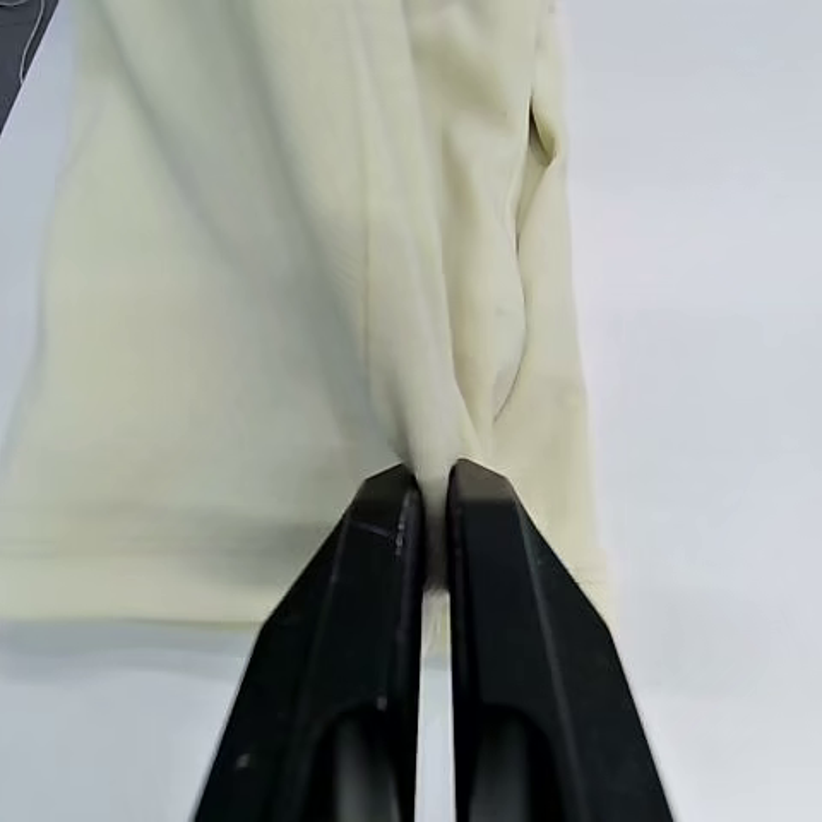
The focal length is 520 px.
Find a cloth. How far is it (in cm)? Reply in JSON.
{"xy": [322, 132], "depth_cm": 9.5}
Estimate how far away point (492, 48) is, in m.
0.155
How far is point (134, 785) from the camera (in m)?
0.124
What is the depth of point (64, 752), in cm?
12.8
